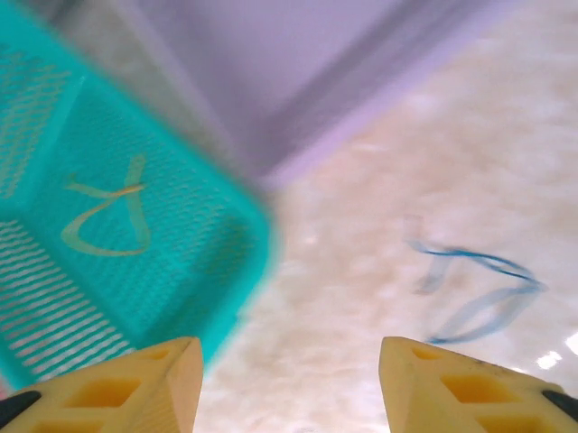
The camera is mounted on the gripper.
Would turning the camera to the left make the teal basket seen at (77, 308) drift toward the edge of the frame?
no
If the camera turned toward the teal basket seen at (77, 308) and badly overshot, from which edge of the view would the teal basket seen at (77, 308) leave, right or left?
right
